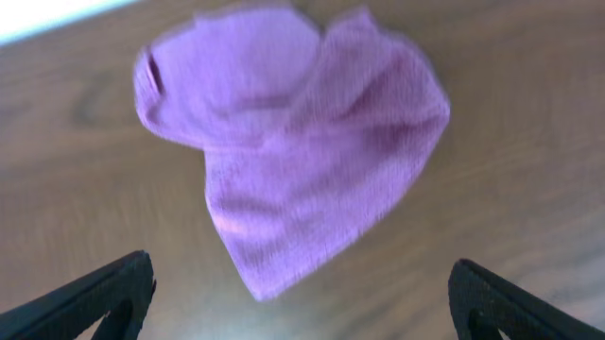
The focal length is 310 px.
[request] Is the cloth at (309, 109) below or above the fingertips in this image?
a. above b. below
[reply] a.
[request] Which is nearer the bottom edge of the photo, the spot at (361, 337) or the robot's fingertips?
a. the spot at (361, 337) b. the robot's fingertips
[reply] a.
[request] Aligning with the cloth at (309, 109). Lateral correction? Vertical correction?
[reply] right 0.6 centimeters, then up 1.9 centimeters
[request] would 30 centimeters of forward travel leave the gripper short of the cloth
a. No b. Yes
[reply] a.
